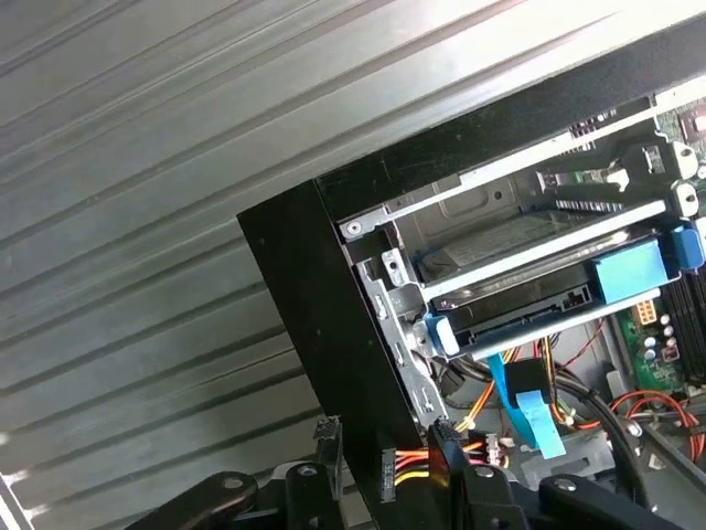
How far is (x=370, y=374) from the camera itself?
18.1 centimetres

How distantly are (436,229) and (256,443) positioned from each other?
0.796 feet

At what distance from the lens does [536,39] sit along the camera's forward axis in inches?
12.12

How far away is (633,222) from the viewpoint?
18.1 centimetres

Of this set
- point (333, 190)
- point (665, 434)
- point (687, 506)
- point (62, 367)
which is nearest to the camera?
point (333, 190)

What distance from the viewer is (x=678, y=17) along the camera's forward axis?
299 millimetres

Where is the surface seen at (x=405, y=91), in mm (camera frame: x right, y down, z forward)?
(39, -132, 321)

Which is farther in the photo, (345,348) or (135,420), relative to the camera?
(135,420)

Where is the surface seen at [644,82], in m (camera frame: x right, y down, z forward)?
(0.103, -0.067, 0.153)

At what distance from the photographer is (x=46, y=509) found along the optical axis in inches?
16.37

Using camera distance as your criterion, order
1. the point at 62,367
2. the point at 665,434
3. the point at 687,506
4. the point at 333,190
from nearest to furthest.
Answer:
the point at 333,190 < the point at 687,506 < the point at 665,434 < the point at 62,367

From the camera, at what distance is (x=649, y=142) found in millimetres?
181

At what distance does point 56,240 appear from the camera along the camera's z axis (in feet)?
1.19

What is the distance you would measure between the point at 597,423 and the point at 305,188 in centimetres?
27.6

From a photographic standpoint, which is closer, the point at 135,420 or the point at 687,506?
the point at 687,506

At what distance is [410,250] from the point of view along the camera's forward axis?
1.117 feet

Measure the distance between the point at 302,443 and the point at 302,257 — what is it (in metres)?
0.26

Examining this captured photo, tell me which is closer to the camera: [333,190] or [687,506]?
[333,190]

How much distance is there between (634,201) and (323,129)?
0.21m

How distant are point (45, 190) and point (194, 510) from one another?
36.4cm

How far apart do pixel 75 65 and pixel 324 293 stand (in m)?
0.31

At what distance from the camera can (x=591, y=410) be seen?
0.953ft

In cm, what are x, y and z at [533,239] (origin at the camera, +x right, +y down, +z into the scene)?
(8.8, -1.5, 21.3)
